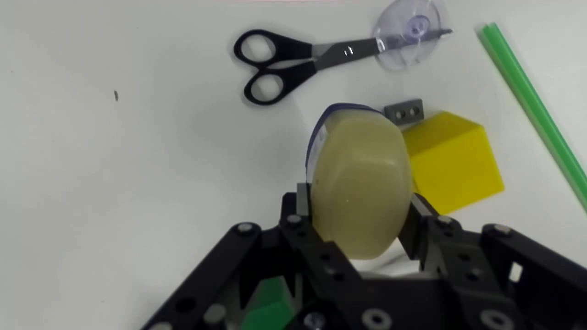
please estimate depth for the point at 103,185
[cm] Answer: 25.9 cm
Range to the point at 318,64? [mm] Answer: 219 mm
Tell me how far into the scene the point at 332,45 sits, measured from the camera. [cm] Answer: 21.6 cm
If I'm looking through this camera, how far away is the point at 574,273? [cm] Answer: 9.6 cm
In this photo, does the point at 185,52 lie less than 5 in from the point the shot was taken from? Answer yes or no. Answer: no
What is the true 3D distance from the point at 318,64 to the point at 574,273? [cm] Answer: 17.4 cm
